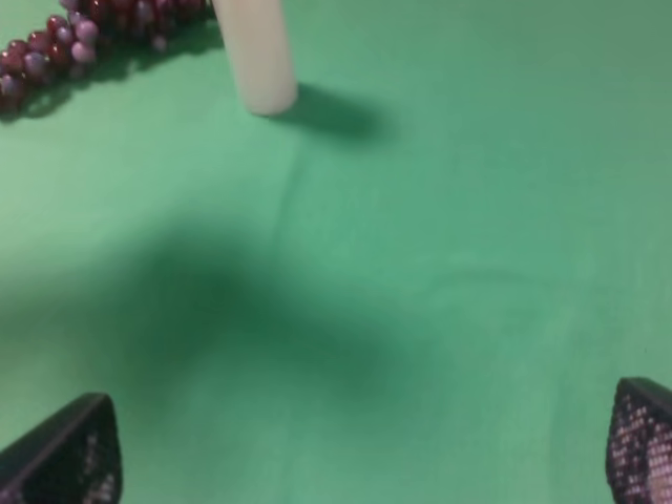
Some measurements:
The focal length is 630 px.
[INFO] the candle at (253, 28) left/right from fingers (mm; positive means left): 59
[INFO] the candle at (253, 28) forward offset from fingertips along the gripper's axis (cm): 38
